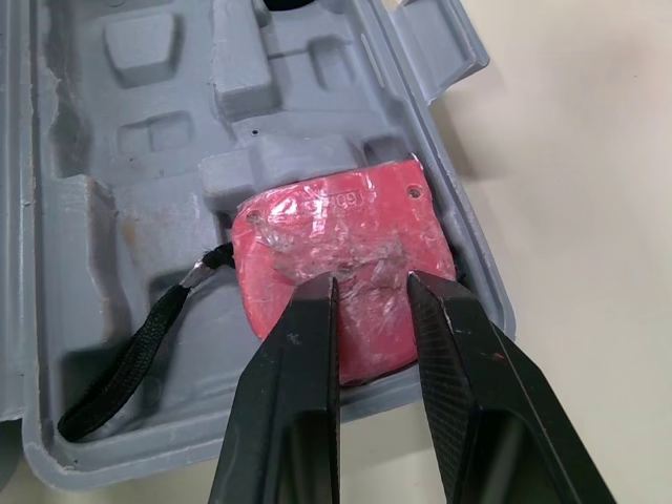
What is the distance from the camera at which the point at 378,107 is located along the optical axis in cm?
13.1

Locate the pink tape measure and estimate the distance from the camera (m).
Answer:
(336, 237), 0.104 m

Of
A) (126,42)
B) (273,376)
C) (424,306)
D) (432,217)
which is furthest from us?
(126,42)

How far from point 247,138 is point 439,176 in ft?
0.20

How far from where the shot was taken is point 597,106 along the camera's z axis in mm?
141

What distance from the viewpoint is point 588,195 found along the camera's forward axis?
0.13 m

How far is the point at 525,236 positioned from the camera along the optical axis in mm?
123

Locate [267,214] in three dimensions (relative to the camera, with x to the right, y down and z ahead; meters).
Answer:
(-0.018, -0.010, 0.107)

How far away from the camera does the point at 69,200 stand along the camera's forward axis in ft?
0.39

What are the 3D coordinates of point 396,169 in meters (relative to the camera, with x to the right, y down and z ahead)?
(0.016, -0.022, 0.112)

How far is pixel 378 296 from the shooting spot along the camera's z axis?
0.329 feet

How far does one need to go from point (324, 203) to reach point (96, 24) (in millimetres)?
116

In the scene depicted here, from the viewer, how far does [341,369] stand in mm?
95

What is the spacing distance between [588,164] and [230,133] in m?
0.12

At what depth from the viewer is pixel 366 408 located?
0.09 metres

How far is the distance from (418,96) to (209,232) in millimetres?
74

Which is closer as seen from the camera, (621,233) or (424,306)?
(424,306)

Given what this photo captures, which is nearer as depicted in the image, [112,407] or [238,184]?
[112,407]
